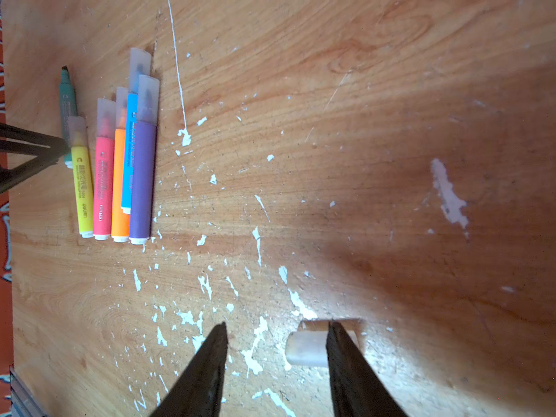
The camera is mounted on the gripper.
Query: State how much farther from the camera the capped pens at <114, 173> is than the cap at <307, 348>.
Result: 9.7 centimetres
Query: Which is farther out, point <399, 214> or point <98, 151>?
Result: point <98, 151>
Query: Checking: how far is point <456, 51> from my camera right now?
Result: 9.4 centimetres
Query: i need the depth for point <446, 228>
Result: 9.9 centimetres
